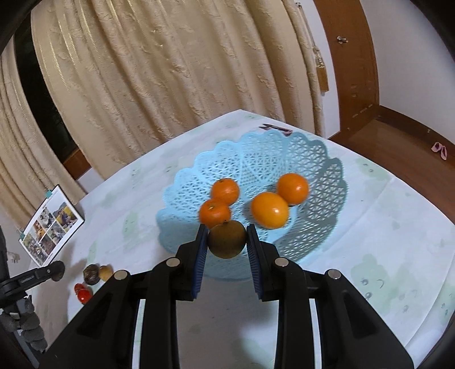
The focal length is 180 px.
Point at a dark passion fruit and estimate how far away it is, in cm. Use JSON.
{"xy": [91, 274], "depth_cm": 20.2}
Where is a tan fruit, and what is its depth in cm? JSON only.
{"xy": [105, 272], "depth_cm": 20.1}
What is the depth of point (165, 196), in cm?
21.9
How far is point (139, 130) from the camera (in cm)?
67.6
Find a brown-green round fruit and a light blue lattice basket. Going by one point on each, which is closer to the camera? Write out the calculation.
Brown-green round fruit: pixel (227, 240), depth ~ 11.1 cm
Light blue lattice basket: pixel (284, 150), depth ~ 23.6 cm
Comparison: 11.1 < 23.6
Answer: brown-green round fruit
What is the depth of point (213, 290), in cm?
16.0
